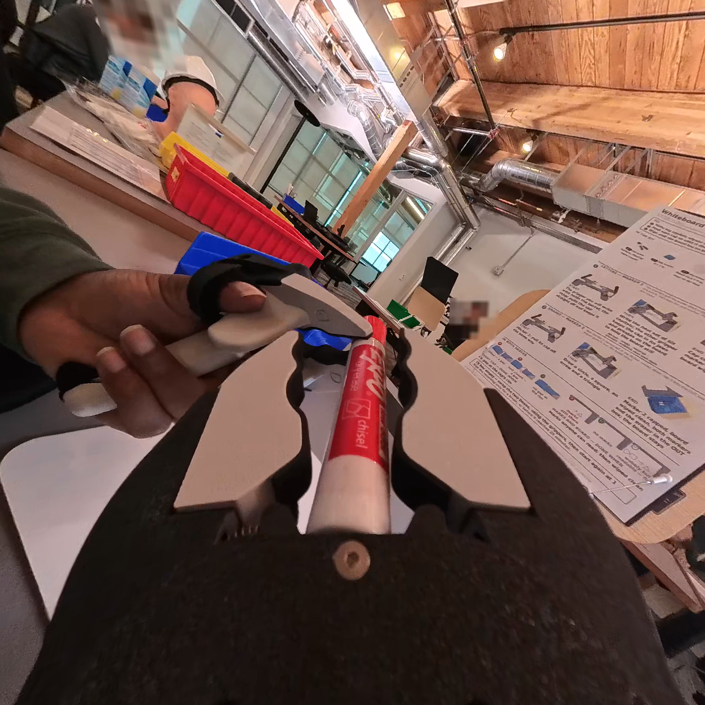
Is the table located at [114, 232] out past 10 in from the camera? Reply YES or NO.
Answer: YES.
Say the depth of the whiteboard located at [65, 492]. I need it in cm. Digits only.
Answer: 17.3
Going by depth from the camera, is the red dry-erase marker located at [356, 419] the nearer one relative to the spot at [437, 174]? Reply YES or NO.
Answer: YES.
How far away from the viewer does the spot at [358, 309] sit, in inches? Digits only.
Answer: 100.2
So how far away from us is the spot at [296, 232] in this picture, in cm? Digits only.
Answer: 104.4
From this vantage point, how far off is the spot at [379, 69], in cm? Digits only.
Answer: 335.9
